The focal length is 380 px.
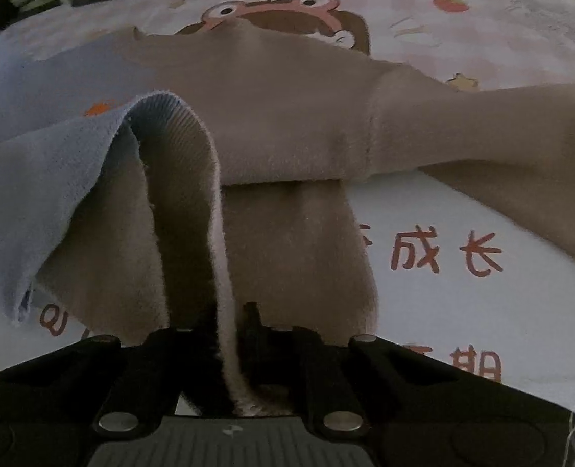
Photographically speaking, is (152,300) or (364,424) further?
(152,300)

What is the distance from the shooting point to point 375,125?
18.4 centimetres

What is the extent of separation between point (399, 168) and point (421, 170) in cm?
3.0

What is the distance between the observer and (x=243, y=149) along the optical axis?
0.644 ft

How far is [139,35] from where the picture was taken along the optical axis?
329 mm

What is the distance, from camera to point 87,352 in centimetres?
7.4

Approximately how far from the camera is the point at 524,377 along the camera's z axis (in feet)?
0.489

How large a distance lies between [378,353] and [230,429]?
0.134 ft

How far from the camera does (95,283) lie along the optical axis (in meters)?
0.156

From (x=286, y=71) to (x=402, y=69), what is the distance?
84 millimetres

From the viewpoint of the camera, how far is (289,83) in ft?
0.814

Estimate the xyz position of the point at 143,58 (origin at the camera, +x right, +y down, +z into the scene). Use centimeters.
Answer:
(-12.6, -15.9, 30.2)

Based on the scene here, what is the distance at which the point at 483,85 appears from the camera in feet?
0.802

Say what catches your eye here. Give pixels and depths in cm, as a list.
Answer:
- printed bed sheet [473, 12]: 29.7 cm

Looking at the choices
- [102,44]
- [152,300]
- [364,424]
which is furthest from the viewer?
[102,44]

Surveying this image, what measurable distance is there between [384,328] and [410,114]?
0.348ft

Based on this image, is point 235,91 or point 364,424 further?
point 235,91

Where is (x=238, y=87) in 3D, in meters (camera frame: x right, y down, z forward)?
(-0.033, -0.104, 0.257)
